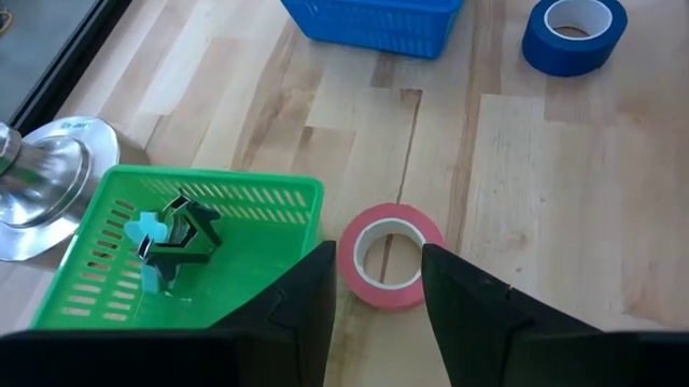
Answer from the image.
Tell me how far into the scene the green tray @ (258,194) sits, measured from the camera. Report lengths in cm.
21.3 cm

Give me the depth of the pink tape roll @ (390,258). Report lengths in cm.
22.4 cm

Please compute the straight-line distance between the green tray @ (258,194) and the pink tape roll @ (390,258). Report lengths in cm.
9.2 cm

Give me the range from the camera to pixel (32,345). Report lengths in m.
0.036 m

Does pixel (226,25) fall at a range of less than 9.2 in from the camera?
nope

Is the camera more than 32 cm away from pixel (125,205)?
nope

